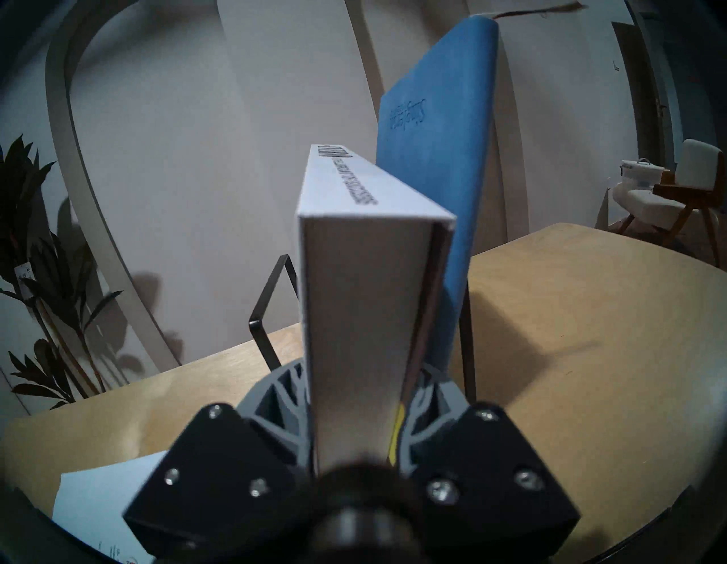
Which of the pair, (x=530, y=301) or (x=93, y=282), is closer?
(x=530, y=301)

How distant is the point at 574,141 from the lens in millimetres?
1449

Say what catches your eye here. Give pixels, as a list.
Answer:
- thick white book (355, 300)
- black wire stand (271, 312)
- blue notebook (436, 156)

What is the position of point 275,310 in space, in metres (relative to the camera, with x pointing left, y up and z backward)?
(0.430, -0.156, -1.429)

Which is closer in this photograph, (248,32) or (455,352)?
(455,352)

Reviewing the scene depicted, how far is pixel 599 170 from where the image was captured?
5.208 feet

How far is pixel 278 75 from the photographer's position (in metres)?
0.960

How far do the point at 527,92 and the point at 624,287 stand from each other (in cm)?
151.5

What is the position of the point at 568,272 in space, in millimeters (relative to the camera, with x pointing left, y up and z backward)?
(-285, 10, -342)

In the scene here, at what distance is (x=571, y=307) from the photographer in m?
0.283

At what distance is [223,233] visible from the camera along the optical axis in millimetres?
1245

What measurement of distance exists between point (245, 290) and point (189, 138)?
72.9 centimetres

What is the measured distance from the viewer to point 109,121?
0.947 meters

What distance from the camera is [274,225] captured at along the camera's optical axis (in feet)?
4.262

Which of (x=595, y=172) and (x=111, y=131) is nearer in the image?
(x=111, y=131)

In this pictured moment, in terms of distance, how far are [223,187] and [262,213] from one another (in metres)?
0.205

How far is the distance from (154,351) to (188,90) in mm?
1166

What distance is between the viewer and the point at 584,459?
0.482 ft
